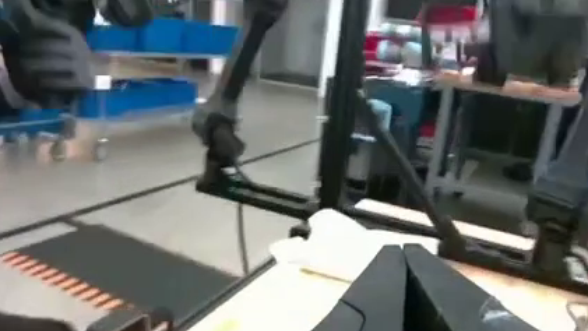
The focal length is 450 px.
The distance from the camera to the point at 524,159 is 3.00 m.
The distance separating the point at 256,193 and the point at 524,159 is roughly 2.73 m.
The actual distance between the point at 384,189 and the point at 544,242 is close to 2.27 m.
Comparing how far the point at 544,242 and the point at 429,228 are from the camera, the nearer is the point at 544,242.
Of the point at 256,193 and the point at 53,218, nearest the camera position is the point at 256,193.
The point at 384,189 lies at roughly 2.89 m from the camera.
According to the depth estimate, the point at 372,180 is 2.91 m from the camera.
